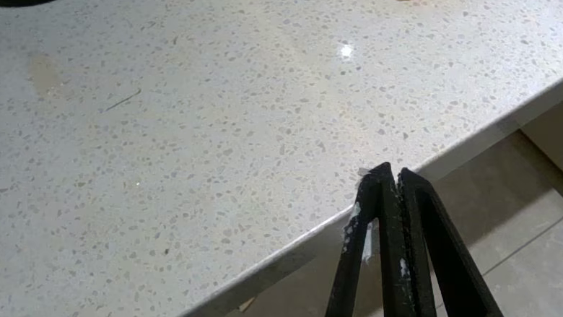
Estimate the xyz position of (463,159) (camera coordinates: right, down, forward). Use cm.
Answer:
(12.2, 0.0, 30.4)

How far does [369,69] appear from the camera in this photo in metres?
0.322

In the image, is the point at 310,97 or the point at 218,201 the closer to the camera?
the point at 218,201

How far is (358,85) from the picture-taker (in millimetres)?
316

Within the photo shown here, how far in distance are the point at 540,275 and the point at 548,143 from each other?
308mm

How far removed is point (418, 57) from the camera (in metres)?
0.322

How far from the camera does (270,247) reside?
26.5cm

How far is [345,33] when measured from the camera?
34.2 centimetres

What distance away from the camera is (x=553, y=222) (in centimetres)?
104.6

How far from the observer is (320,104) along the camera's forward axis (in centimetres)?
31.2

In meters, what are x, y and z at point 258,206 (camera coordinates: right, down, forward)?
(-0.013, 0.028, 0.280)

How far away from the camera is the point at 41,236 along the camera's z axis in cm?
29.1

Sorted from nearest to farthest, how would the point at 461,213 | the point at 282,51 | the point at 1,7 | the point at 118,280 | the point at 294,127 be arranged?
the point at 118,280, the point at 294,127, the point at 282,51, the point at 1,7, the point at 461,213

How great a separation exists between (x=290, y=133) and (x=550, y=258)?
0.969 m

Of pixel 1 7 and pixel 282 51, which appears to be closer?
pixel 282 51

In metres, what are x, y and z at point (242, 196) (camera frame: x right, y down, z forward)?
(-0.022, 0.023, 0.285)

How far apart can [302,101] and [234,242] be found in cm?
10.5

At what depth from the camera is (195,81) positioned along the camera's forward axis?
1.105ft

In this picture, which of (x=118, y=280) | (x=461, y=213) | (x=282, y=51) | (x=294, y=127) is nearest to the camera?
(x=118, y=280)

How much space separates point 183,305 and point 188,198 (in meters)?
0.065

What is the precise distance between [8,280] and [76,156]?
82 mm

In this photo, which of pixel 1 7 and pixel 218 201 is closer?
pixel 218 201

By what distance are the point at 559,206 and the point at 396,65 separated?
974mm
